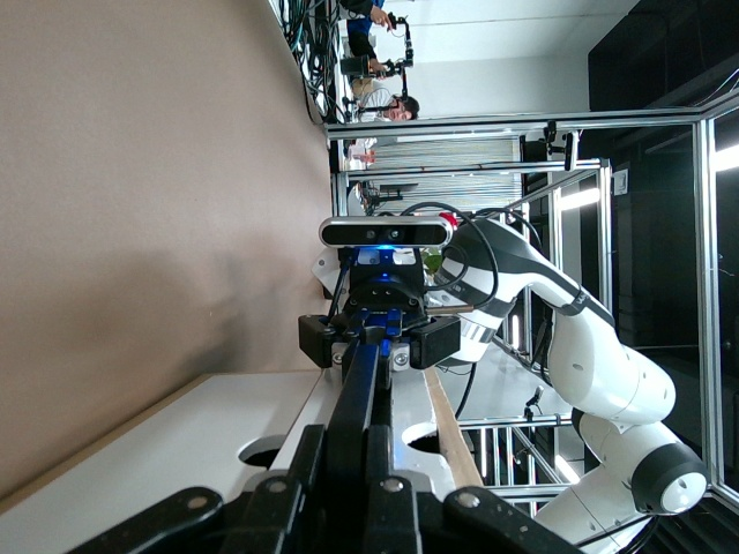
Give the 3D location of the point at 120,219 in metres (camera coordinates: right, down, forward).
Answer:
(-0.165, -0.041, 0.290)

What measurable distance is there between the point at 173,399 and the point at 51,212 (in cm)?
15.9

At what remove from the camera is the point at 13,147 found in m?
0.207

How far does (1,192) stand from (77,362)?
96 mm

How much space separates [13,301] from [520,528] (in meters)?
0.228

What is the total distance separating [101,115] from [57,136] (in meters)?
0.046

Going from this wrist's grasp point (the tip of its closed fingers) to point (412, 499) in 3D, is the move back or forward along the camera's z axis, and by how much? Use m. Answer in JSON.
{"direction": "back", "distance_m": 0.053}

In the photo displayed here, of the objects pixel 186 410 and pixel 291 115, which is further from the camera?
pixel 291 115

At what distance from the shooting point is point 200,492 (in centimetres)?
11.2

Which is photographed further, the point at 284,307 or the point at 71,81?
the point at 284,307

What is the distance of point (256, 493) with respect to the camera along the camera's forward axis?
4.51 inches

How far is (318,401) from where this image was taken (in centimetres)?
27.6

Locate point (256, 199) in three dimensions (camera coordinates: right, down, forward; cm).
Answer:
(-15.8, -11.3, 60.9)

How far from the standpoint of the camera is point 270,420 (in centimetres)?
27.9

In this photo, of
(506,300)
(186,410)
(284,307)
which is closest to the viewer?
(186,410)

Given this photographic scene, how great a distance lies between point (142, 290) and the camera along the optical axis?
1.026 feet

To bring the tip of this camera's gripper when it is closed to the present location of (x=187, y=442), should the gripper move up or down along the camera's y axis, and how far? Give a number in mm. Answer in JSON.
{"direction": "down", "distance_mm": 28}

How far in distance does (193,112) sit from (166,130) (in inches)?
2.52

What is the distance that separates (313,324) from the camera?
0.368 metres

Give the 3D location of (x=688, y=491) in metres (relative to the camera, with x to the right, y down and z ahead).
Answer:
(0.430, 0.285, 0.604)

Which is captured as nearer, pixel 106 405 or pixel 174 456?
pixel 174 456

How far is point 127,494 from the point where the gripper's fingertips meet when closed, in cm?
10.8

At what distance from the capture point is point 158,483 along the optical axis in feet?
0.672

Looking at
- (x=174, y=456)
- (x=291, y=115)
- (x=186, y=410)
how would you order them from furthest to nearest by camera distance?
(x=291, y=115) → (x=186, y=410) → (x=174, y=456)

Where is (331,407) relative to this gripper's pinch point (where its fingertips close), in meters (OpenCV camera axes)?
(-0.014, 0.012, 0.099)

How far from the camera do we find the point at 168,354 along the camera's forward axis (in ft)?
1.130

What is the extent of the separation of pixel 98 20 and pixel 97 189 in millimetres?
108
